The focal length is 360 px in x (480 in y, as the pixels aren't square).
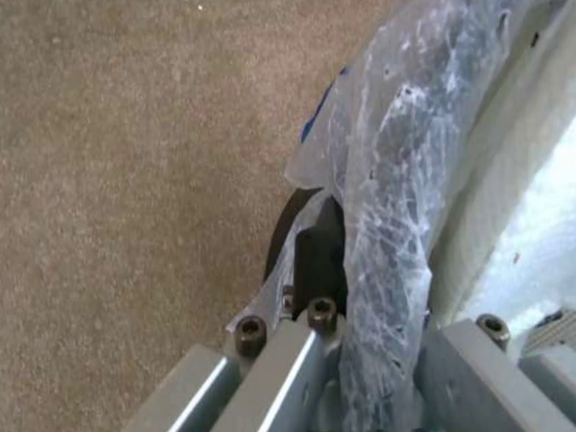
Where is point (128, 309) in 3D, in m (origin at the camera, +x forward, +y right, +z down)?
(0.362, -0.157, 0.070)

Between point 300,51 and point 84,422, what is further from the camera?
point 300,51

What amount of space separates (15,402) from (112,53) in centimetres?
27.5

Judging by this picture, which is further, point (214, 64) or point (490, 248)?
point (214, 64)

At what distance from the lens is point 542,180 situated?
0.089 metres

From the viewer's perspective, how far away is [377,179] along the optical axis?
0.097 m

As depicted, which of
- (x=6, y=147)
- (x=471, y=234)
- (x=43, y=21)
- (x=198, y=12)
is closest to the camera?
(x=471, y=234)

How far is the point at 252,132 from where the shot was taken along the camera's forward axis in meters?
0.436

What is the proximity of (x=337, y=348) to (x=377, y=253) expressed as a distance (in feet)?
0.073

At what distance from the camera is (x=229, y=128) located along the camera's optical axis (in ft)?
1.408

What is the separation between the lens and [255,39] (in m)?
0.463

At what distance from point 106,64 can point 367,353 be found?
0.409 meters

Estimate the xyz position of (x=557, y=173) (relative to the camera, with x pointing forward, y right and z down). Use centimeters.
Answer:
(8.8, 7.0, -0.8)

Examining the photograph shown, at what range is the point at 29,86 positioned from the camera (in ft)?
1.242

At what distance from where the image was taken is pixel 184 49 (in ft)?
1.421

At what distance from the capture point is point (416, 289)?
9.3 cm

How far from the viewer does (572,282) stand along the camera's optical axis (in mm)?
122

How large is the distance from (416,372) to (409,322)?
0.047 feet

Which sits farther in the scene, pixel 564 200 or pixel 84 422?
pixel 84 422

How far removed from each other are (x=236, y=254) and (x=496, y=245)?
32.6 cm

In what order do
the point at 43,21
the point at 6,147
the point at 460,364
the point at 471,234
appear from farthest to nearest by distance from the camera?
1. the point at 43,21
2. the point at 6,147
3. the point at 471,234
4. the point at 460,364

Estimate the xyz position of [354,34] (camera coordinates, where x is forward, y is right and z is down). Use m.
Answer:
(0.510, 0.095, -0.194)

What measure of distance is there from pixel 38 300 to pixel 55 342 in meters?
0.034
